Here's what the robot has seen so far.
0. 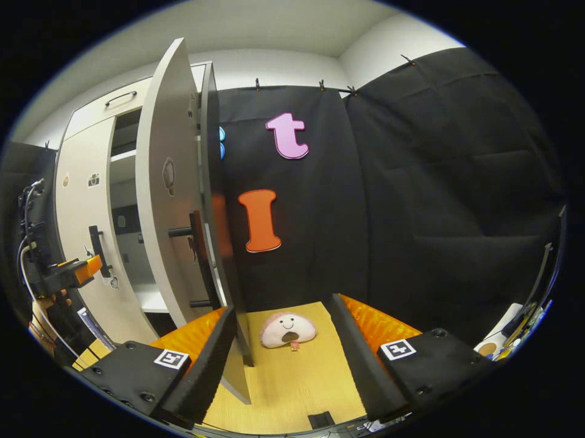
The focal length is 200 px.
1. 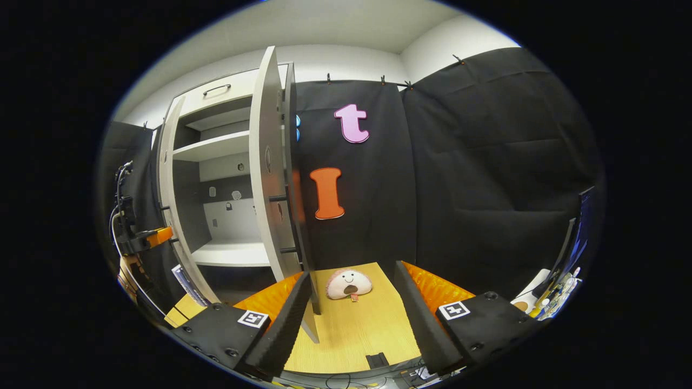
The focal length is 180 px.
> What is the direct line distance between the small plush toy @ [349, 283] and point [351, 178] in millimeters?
671
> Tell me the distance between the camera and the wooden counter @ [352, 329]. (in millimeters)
510
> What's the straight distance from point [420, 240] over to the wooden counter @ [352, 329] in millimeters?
836
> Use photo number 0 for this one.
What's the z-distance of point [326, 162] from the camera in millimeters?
999
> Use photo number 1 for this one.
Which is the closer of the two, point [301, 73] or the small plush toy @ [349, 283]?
small plush toy @ [349, 283]
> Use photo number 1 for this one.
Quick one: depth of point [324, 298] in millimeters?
727
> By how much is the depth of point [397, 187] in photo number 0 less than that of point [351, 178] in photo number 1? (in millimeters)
179
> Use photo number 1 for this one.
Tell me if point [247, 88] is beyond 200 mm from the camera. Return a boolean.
true
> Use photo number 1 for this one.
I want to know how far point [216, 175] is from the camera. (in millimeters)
610
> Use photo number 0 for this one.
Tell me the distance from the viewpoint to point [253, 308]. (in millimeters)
989
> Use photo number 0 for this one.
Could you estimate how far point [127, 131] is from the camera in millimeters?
390
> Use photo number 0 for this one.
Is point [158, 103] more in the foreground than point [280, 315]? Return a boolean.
true
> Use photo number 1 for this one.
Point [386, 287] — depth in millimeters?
797
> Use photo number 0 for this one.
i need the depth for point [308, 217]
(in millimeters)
1005
